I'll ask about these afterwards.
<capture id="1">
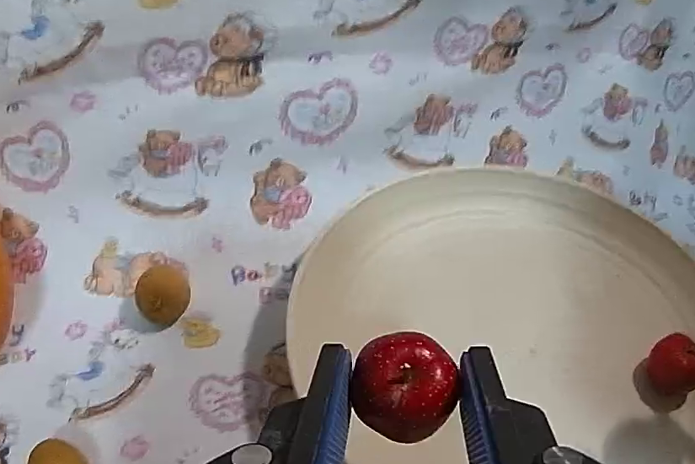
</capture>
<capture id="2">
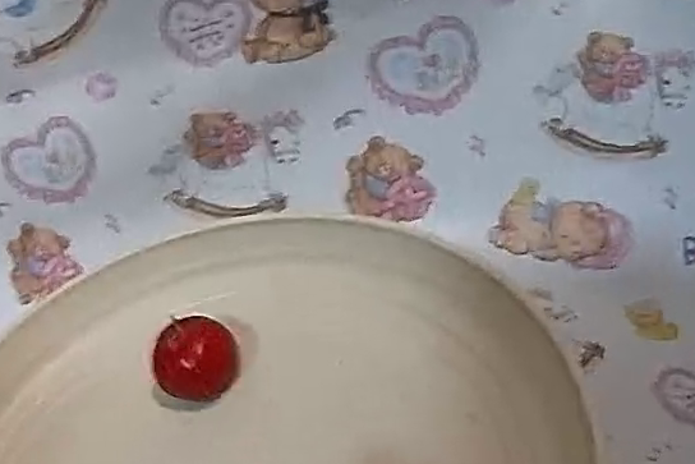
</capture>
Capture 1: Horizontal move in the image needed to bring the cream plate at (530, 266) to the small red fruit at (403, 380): left.
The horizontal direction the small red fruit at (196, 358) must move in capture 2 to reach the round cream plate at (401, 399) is right.
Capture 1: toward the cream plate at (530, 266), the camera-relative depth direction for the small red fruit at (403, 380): farther
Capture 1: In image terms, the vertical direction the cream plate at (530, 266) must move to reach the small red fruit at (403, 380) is down.
